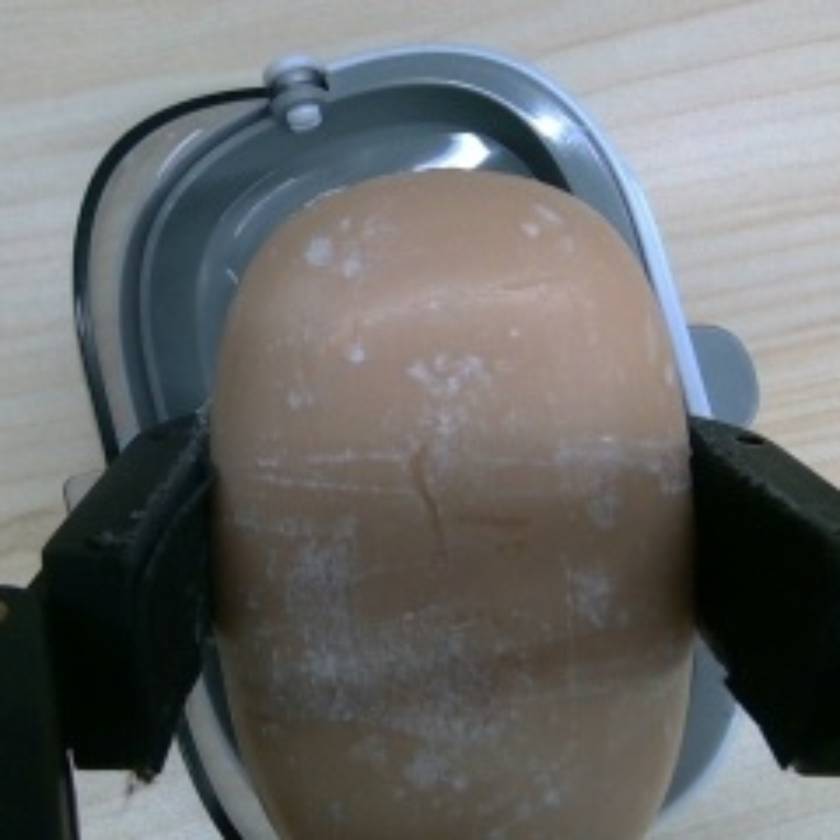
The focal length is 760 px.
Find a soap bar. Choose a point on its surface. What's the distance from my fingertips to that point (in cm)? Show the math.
Where the fingertips would meet: pixel (447, 463), depth ~ 11.2 cm
Soap bar: pixel (453, 491), depth ~ 7.7 cm
Ahead = object depth - fingertip depth = 7.7 - 11.2 = -3.5 cm
Right of the fingertips ~ -0.3 cm
Down from the fingertips ~ 0.1 cm
Distance = sqrt(ahead**2 + right**2 + down**2) = sqrt((-3.5)**2 + (-0.3)**2 + 0.1**2) = 3.5 cm
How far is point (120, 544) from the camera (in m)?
0.07
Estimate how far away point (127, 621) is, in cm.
6.8
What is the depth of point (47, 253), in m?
0.16
